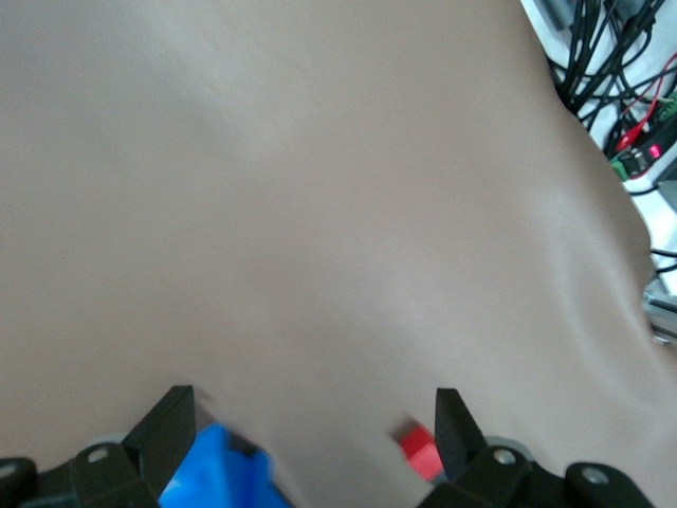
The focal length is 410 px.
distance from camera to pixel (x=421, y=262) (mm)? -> Around 424 mm.
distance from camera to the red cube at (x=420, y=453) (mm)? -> Around 404 mm.
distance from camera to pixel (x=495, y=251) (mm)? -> Around 440 mm.
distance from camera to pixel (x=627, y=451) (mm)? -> Around 515 mm.
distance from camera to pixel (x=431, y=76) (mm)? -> Around 394 mm.
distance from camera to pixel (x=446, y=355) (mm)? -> Around 448 mm.
